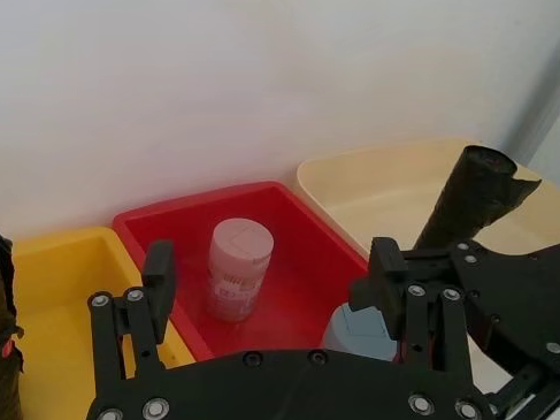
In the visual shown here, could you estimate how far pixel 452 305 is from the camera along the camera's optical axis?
0.482 ft

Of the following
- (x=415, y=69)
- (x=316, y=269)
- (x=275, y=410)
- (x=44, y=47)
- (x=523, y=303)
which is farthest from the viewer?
(x=415, y=69)

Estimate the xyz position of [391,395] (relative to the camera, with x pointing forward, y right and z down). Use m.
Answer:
(0.104, 0.025, 0.042)

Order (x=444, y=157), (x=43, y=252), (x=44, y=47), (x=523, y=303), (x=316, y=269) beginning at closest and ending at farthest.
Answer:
(x=523, y=303) → (x=44, y=47) → (x=43, y=252) → (x=316, y=269) → (x=444, y=157)

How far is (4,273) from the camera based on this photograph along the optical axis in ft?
0.669

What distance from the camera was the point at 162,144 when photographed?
1.191 ft

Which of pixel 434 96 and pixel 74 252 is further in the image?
pixel 434 96

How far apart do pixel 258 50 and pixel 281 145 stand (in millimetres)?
118

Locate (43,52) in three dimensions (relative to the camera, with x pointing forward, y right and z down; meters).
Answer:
(0.262, -0.141, -0.094)

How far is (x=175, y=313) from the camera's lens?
319mm

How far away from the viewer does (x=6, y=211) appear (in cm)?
30.7

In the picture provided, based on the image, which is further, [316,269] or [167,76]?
[316,269]

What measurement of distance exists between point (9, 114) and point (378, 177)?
471 mm

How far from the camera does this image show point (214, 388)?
0.104 m

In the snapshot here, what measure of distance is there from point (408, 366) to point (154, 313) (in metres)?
0.082

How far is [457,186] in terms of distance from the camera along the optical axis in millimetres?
380

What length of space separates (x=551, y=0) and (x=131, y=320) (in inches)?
33.14

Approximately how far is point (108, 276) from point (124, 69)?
0.162m

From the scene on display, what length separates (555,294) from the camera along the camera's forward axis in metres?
0.204

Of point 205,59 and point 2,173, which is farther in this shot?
point 205,59

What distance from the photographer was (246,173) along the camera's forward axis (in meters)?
0.461

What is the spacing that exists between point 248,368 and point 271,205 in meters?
0.380

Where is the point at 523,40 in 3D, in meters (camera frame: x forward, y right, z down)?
(0.746, 0.393, -0.273)
